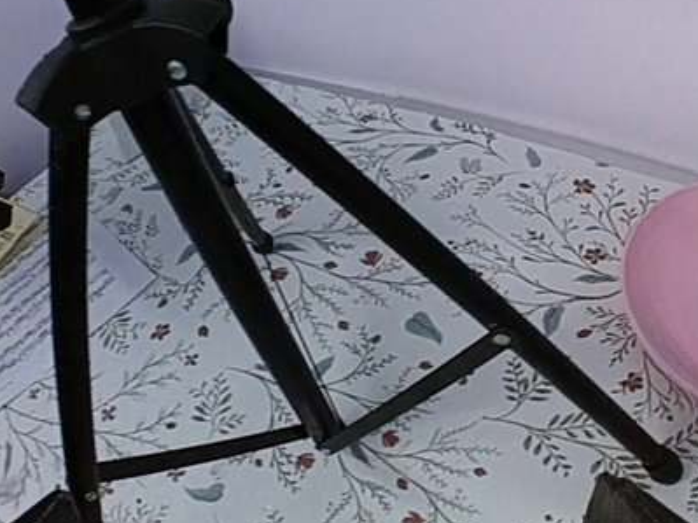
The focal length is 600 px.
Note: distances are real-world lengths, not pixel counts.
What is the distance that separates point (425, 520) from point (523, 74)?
15.09 inches

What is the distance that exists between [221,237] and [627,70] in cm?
37.3

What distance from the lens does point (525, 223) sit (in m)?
0.442

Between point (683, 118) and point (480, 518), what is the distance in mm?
342

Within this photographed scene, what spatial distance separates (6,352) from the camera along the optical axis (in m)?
0.482

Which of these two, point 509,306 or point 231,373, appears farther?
point 231,373

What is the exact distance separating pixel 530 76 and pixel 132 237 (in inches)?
15.90

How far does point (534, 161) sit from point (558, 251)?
4.19 inches

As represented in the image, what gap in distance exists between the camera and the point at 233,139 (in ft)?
2.078

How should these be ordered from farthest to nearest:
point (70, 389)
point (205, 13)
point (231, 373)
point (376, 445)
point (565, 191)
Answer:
point (565, 191) → point (231, 373) → point (376, 445) → point (70, 389) → point (205, 13)

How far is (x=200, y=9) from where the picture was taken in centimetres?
15.8

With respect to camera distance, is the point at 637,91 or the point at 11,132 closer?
the point at 637,91

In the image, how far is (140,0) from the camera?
0.155m

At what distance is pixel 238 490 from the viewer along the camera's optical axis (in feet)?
1.133

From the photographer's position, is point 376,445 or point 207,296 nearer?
point 376,445

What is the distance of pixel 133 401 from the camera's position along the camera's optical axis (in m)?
0.411

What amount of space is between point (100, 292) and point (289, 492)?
0.274 meters

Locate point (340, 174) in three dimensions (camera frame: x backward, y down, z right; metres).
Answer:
(-0.185, -0.027, -0.003)

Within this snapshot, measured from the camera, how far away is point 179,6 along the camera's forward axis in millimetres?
157

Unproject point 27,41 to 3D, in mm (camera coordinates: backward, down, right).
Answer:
(-691, -295, -439)

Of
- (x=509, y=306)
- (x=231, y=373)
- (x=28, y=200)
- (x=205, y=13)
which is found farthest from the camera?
(x=28, y=200)

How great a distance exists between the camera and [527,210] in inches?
17.74

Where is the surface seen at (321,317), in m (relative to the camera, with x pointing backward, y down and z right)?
(-0.428, 0.040, -0.020)
